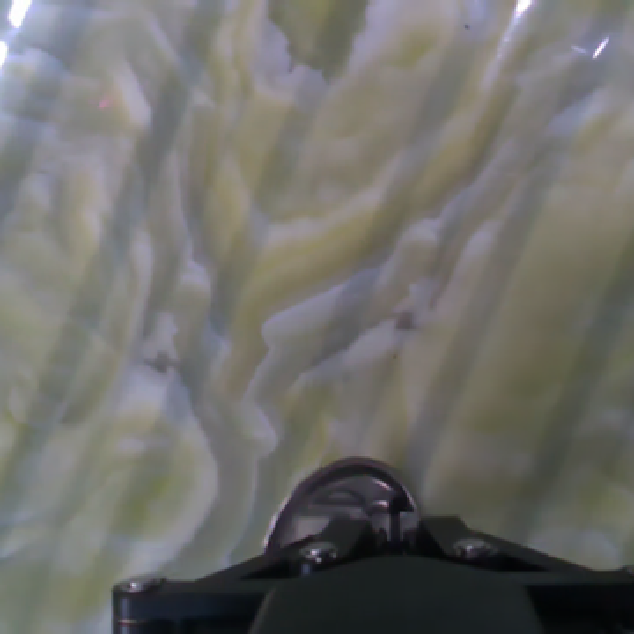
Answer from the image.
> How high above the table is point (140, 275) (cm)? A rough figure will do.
Around 0 cm
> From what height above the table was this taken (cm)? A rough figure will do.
Around 26 cm
